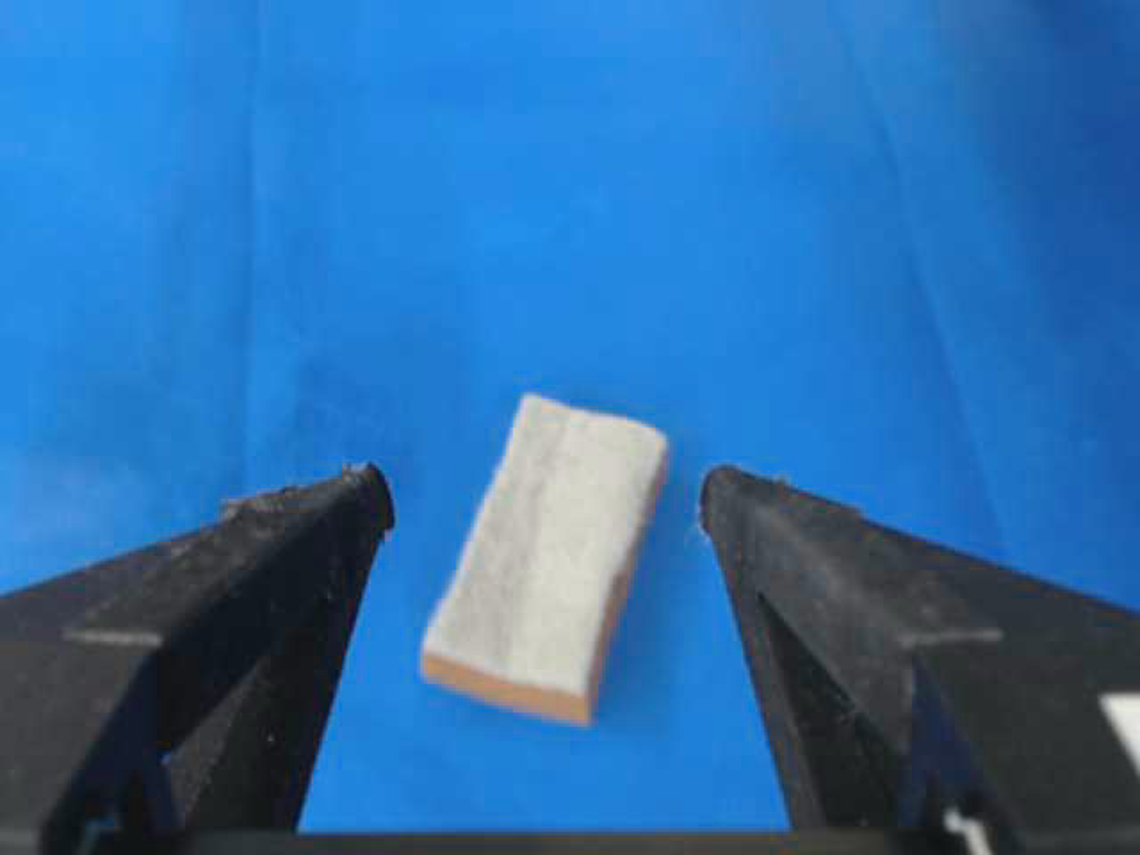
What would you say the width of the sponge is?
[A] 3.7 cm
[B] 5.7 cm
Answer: B
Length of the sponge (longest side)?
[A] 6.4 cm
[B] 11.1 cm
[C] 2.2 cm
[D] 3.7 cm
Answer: B
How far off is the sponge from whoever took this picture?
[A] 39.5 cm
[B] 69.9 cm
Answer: A
